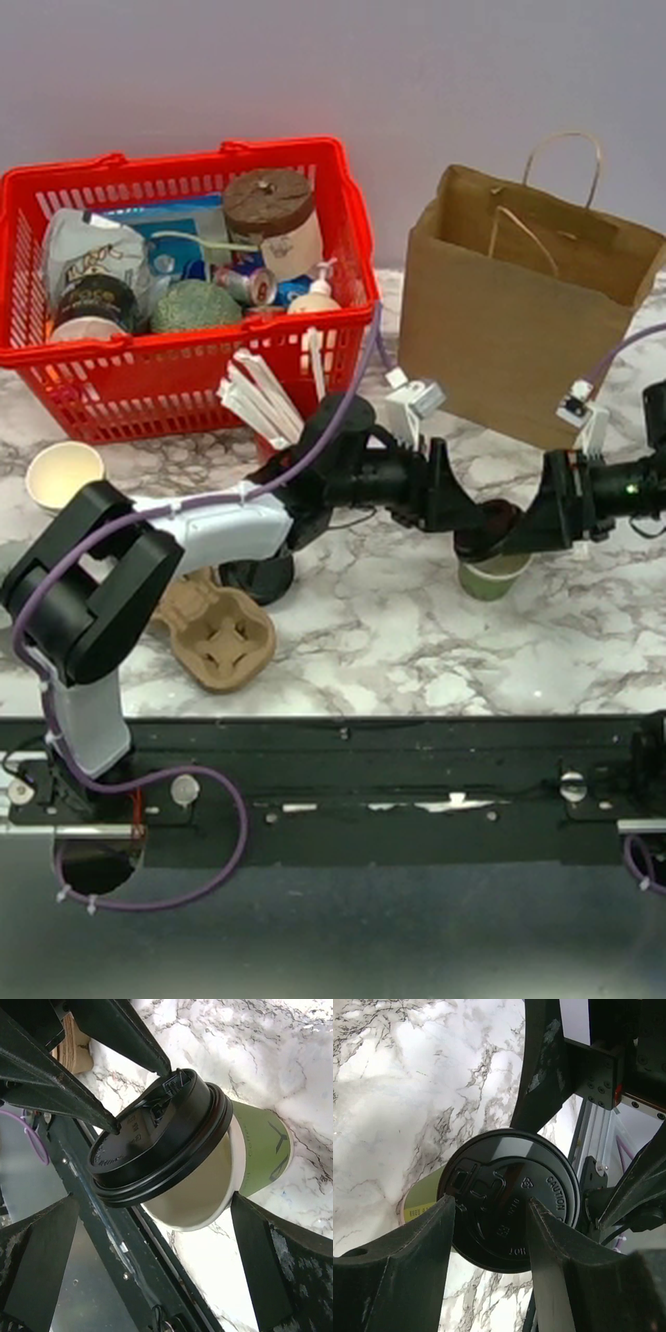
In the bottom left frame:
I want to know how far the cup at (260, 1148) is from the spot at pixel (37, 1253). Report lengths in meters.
About 0.134 m.

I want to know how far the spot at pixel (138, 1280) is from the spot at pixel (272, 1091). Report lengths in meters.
About 0.306 m.

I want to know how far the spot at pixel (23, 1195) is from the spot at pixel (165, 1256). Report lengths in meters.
About 0.529 m.

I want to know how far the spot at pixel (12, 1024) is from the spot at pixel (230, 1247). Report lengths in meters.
About 0.249 m.

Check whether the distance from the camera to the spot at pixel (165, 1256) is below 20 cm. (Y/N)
N.

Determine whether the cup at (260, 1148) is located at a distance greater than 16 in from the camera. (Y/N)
N.

